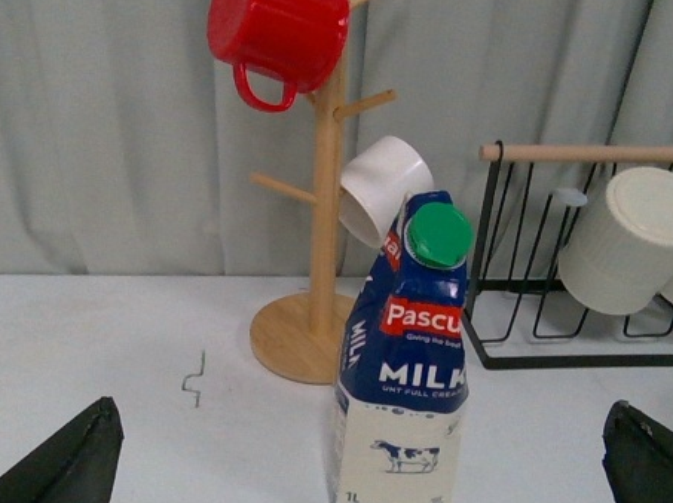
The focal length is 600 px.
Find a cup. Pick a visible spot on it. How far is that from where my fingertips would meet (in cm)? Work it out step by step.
Where the fingertips would meet: pixel (349, 405), depth ≈ 10.2 cm
Cup: pixel (278, 20), depth ≈ 35.4 cm
Forward = object depth - fingertip depth = 35.4 - 10.2 = 25.2 cm
Right of the fingertips ≈ -2.0 cm
Down from the fingertips ≈ -17.8 cm
Distance = √(forward² + right² + down²) = √(25.2² + (-2.0)² + (-17.8)²) = 30.9 cm
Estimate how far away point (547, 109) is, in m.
0.524
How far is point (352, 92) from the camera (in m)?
0.501
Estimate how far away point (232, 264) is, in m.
0.620
